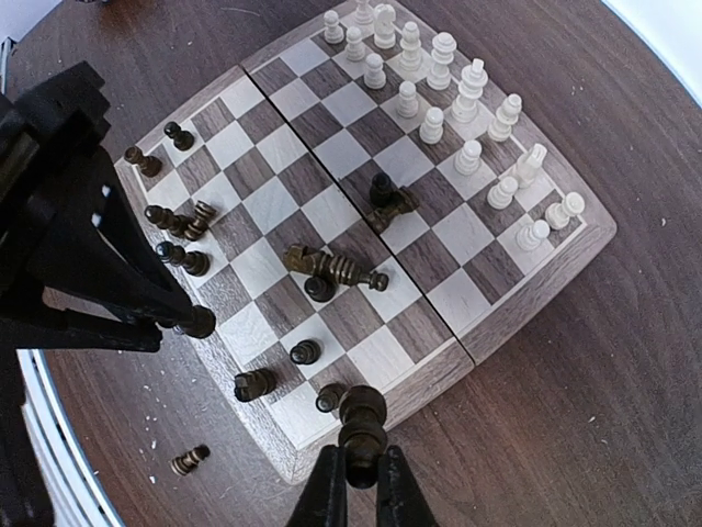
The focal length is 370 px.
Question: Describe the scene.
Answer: A wooden chess set is laid out, with the white pieces standing in rows along one side and the dark pieces scattered, several of them knocked over. A black gripper at the bottom holds a dark piece, and another black mechanical arm reaches in from the left.

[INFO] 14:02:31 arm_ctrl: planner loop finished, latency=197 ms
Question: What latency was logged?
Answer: The logged latency was 197 ms.

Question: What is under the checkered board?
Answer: The checkered board is on a dark wood-grain surface.

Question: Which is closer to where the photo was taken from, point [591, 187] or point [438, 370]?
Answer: point [438, 370]

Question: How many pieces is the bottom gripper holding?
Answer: The bottom gripper is holding one piece.

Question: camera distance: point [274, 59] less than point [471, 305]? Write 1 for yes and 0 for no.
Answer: 0

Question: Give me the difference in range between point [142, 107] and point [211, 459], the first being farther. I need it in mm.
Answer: 65

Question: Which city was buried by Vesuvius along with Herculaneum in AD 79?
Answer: Pompeii

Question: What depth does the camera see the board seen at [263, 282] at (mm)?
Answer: 234

